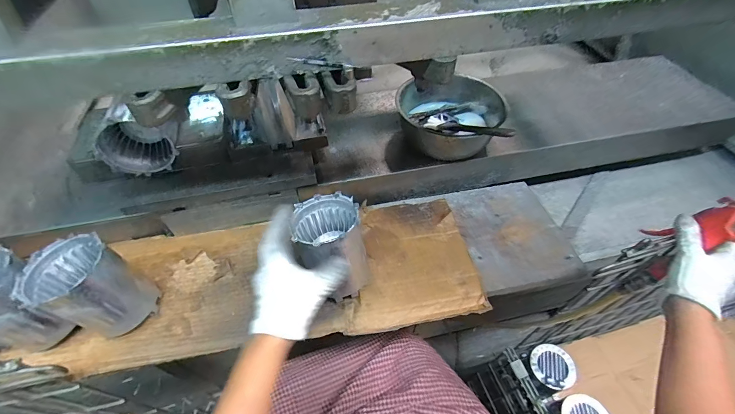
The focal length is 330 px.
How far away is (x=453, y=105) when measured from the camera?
623 mm

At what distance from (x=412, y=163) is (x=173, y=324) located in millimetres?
451

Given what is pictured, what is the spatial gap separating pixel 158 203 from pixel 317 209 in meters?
0.24

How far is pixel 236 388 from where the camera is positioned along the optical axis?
34.8cm

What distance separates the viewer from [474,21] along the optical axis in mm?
326

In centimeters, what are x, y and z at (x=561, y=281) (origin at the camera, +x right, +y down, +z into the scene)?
(29.1, 11.1, 50.1)

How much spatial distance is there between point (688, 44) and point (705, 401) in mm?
791

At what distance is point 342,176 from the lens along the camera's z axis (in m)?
0.58

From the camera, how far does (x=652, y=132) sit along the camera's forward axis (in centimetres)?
64.3

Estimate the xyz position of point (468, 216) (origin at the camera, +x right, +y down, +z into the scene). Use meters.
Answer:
(0.177, 0.016, 0.581)

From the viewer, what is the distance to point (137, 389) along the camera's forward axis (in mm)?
1062

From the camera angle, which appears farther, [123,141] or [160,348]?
[123,141]

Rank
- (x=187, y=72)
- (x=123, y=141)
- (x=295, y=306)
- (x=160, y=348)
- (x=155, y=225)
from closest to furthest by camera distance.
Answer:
(x=187, y=72)
(x=295, y=306)
(x=160, y=348)
(x=123, y=141)
(x=155, y=225)

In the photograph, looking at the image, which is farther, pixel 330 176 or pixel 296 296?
pixel 330 176

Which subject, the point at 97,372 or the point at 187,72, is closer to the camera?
the point at 187,72

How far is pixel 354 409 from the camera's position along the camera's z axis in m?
0.53

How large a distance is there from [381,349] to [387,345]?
0.01 meters

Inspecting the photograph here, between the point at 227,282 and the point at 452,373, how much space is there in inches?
16.29

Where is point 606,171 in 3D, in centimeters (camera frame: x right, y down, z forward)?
(52.2, -7.7, 72.7)

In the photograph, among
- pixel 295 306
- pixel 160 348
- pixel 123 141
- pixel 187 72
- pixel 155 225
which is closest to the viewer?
pixel 187 72

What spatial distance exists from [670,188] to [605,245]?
0.27 m

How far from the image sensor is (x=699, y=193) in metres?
0.69

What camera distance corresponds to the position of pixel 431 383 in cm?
54.4
